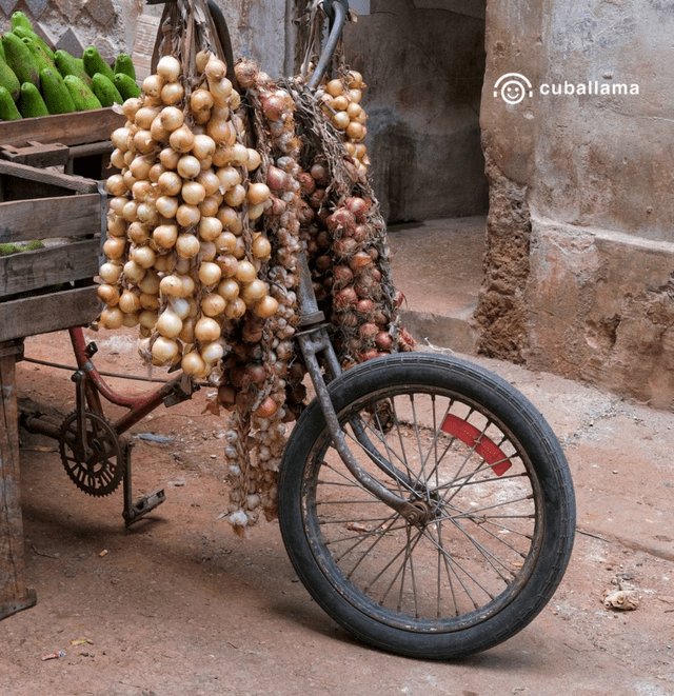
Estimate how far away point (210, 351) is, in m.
2.279
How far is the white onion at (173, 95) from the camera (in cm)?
215.4
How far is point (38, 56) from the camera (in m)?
3.545
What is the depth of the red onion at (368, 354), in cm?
274.8
